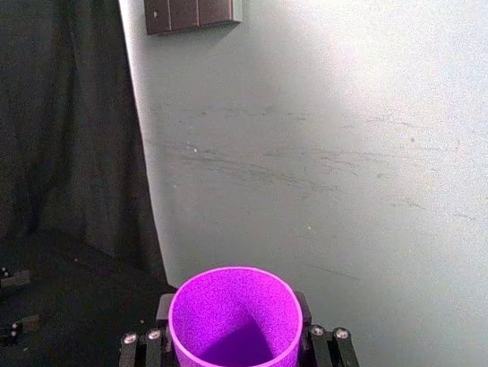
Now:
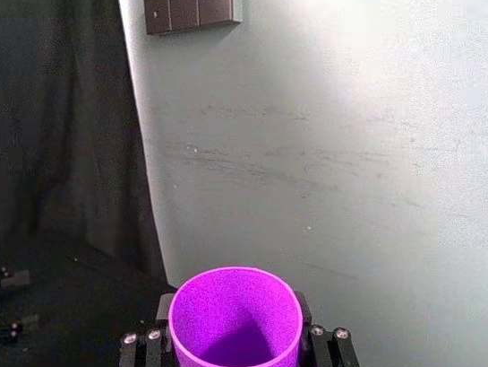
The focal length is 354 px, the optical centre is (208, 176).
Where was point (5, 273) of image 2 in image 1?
[5, 273]
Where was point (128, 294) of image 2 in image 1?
[128, 295]
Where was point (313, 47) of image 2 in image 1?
[314, 47]
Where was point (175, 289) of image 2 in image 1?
[175, 289]
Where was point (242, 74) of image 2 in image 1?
[242, 74]
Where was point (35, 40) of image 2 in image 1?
[35, 40]
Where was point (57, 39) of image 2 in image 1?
[57, 38]
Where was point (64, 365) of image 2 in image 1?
[64, 366]
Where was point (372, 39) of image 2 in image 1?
[372, 40]
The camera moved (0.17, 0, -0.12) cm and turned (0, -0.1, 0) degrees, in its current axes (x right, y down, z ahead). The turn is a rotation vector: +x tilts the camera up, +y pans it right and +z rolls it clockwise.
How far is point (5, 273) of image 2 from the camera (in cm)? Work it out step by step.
Match in image 1: (5, 273)
Lens distortion: small
Corrected for the turn = (5, 273) rotated by (0, 0.1, 0) degrees = (6, 273)
Shift in x = 6 - 5 = 1 px, too small to triangulate
Estimated depth: about 46.3 cm
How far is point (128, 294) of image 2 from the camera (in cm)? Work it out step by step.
Match in image 1: (128, 295)
Lens distortion: small
Corrected for the turn = (128, 295) rotated by (0, 0.1, 0) degrees = (129, 295)
Shift in x = 129 - 128 = 1 px, too small to triangulate
Estimated depth: about 61.3 cm
